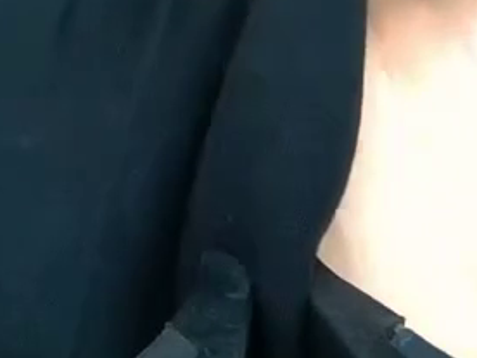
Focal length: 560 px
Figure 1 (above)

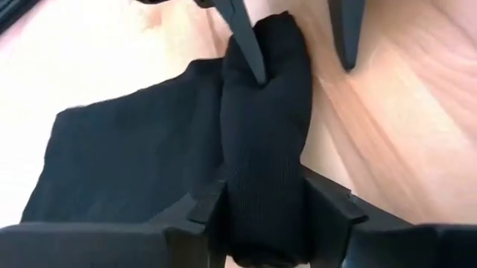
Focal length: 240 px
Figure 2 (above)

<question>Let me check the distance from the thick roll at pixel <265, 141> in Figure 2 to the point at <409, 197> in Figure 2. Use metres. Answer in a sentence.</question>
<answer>The straight-line distance between the thick roll at pixel <265, 141> in Figure 2 and the point at <409, 197> in Figure 2 is 0.065m.</answer>
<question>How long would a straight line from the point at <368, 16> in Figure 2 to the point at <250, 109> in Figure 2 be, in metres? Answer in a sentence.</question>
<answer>In the real scene, the point at <368, 16> in Figure 2 and the point at <250, 109> in Figure 2 are separated by 0.095m, point to point.</answer>
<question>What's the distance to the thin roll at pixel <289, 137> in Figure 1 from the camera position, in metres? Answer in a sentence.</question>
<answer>The camera depth at the thin roll at pixel <289, 137> in Figure 1 is 0.102m.</answer>
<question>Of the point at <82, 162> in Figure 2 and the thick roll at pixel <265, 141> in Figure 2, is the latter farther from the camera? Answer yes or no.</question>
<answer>no</answer>
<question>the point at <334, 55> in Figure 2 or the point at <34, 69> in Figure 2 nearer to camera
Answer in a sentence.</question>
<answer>When the point at <334, 55> in Figure 2 and the point at <34, 69> in Figure 2 are compared by distance to the camera, the closer is the point at <334, 55> in Figure 2.</answer>
